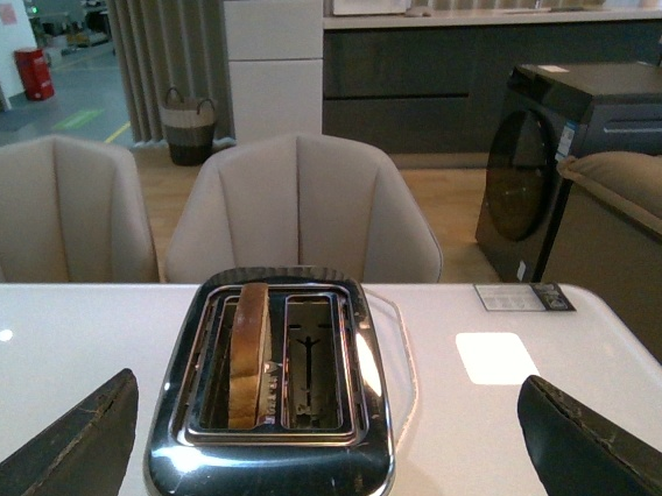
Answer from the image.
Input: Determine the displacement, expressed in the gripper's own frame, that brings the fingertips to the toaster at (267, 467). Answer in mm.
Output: Move the gripper 21 millimeters to the left, 153 millimeters down and 101 millimeters forward.
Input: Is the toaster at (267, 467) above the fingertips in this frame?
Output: No.
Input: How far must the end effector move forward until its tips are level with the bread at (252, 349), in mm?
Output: About 164 millimeters, forward only.
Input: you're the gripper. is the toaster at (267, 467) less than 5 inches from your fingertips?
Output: No
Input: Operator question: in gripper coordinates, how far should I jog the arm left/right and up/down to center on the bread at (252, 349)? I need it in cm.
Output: To center the bread at (252, 349) on the tool axis, the gripper moves 3.2 centimeters to the left and 11.8 centimeters down.
